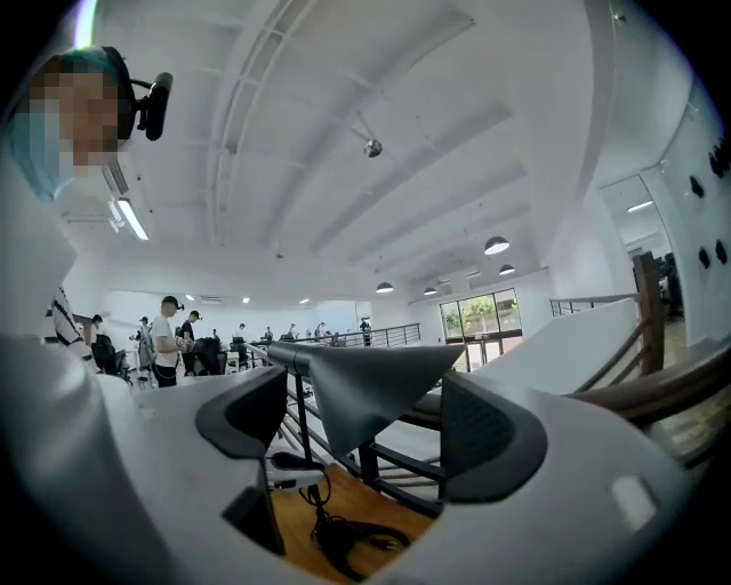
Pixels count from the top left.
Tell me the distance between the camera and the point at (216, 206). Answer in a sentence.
The estimated depth of the point at (216, 206) from the camera is 2.81 m.
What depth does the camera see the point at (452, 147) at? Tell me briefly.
The depth of the point at (452, 147) is 2.51 m.
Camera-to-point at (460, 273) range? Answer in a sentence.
The estimated depth of the point at (460, 273) from the camera is 6.42 m.
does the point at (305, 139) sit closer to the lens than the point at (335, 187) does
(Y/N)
Y.
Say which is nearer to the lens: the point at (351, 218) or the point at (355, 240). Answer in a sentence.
Between the point at (351, 218) and the point at (355, 240), the lens is nearest to the point at (351, 218).
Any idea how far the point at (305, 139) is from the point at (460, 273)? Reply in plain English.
Straight-line distance, the point at (305, 139) to the point at (460, 273): 6.71 m.
